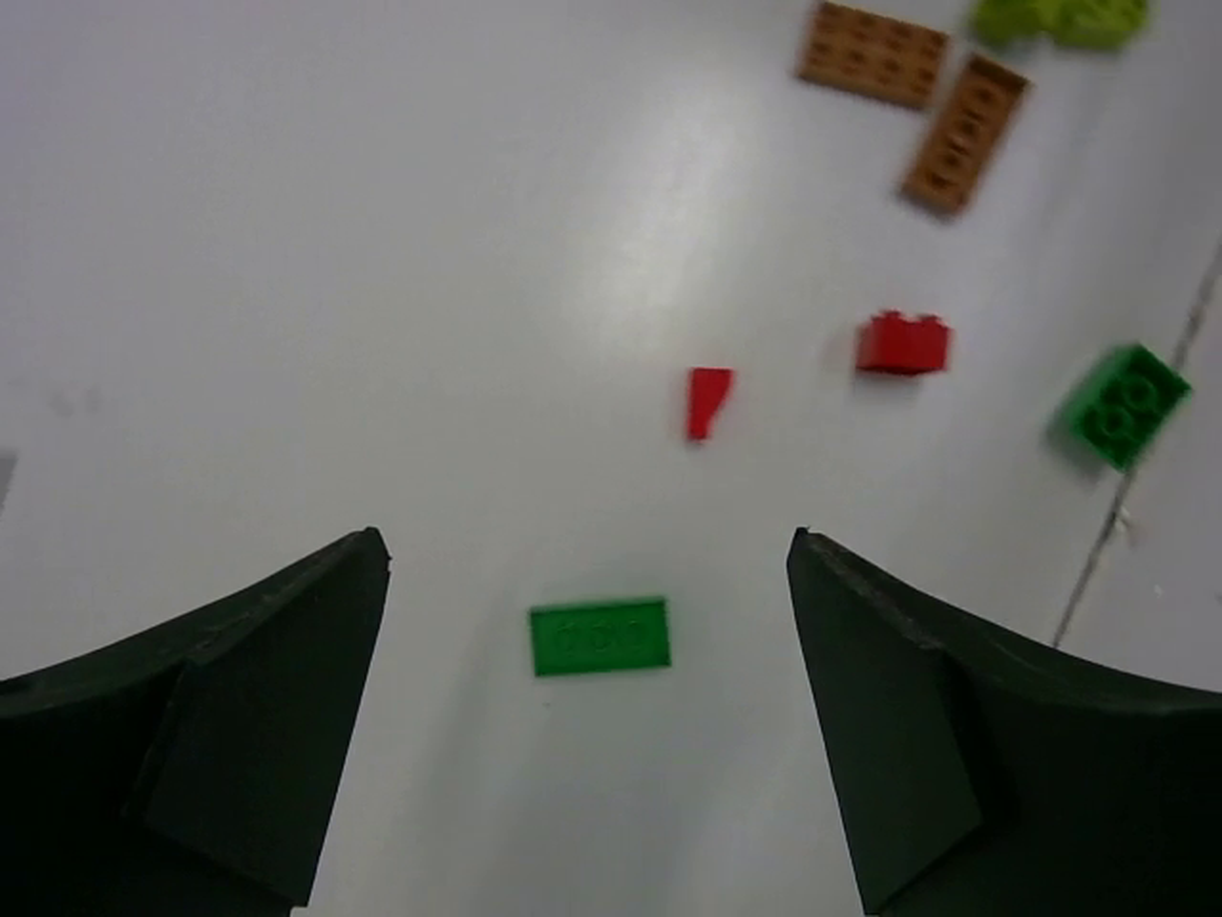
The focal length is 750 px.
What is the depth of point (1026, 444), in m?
0.342
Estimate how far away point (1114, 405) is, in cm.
32.5
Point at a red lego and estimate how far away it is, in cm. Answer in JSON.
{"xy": [898, 344], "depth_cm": 31.3}
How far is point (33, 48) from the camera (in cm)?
35.1
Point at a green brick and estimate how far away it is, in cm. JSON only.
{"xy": [596, 635], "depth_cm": 34.9}
